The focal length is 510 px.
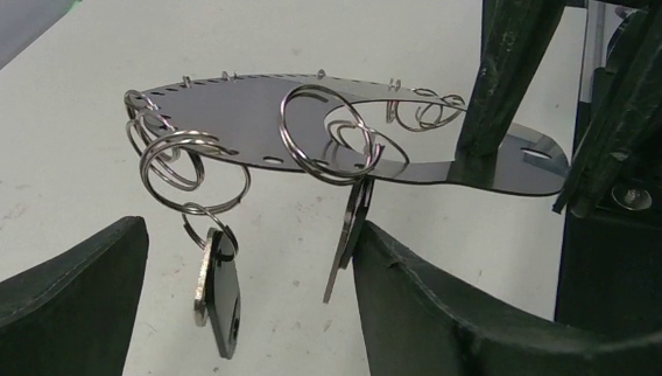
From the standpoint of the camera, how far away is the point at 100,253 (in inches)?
4.13

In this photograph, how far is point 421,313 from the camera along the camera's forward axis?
0.086 metres

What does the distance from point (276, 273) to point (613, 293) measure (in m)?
0.262

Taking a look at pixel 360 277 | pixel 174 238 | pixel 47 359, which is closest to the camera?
pixel 47 359

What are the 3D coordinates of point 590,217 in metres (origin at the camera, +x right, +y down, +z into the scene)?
(0.220, 0.025, 0.463)

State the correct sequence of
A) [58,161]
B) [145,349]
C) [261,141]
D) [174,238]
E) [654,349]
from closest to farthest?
[654,349], [261,141], [145,349], [174,238], [58,161]

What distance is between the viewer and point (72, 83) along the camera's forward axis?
0.609m

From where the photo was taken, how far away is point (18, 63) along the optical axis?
2.112 feet

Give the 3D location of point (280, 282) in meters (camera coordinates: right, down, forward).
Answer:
(-0.044, 0.079, 0.428)

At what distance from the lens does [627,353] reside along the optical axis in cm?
4.4

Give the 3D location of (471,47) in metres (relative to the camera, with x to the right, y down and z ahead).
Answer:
(0.167, -0.170, 0.628)

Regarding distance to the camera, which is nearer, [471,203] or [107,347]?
[107,347]

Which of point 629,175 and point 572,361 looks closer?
point 572,361

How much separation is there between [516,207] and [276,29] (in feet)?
1.248

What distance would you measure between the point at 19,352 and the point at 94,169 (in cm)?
49.1

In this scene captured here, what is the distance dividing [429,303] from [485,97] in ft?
0.225

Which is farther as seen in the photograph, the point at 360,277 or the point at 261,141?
the point at 360,277

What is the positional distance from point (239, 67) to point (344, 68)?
5.11 inches

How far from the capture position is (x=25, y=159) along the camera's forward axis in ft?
1.724

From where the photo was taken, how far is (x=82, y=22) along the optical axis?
0.700 meters

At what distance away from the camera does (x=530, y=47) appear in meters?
0.137

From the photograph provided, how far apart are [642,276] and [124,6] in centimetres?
71.7

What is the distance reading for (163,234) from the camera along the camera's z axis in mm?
460
